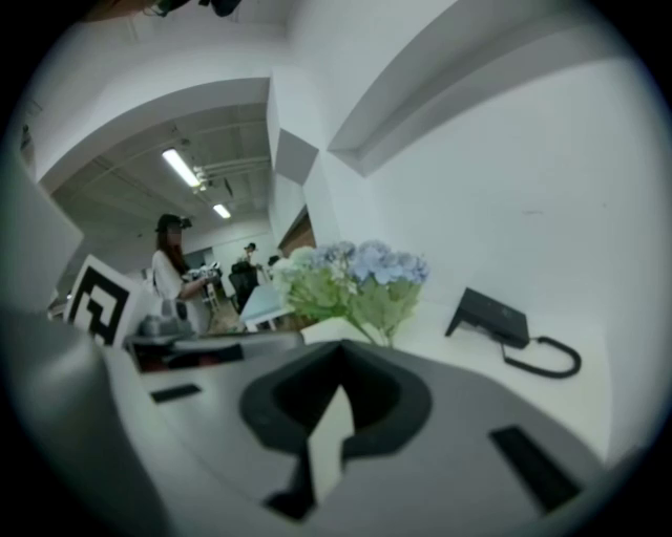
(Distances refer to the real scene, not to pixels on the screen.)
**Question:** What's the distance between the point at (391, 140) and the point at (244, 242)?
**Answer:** 5.99 meters

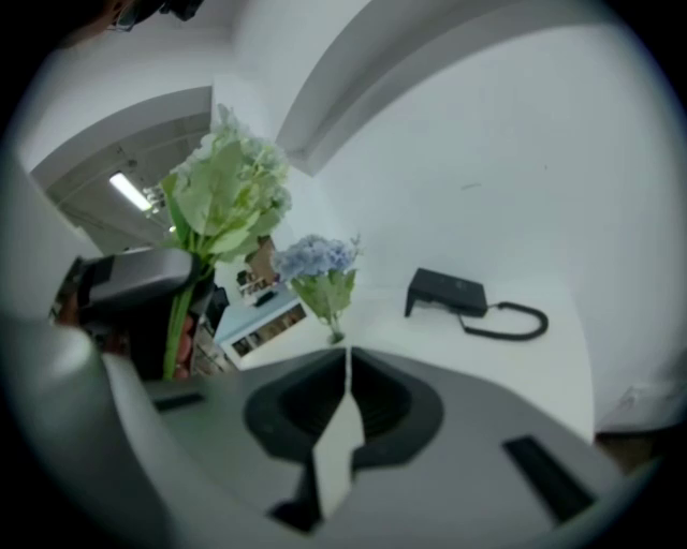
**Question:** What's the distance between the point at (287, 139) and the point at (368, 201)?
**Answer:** 0.43 meters

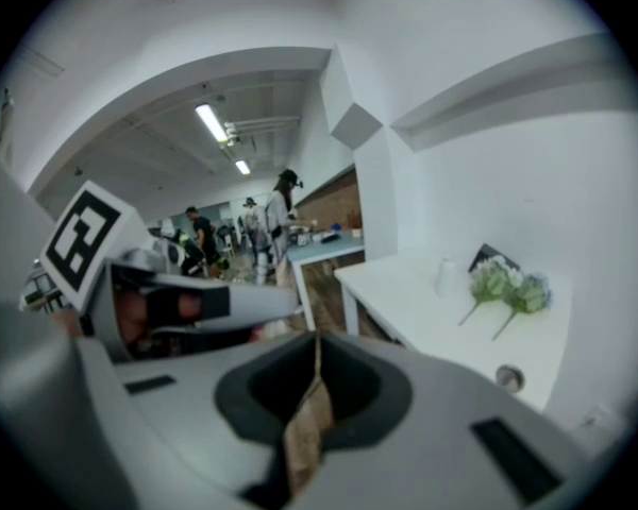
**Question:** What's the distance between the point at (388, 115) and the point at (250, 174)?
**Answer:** 5.79 meters

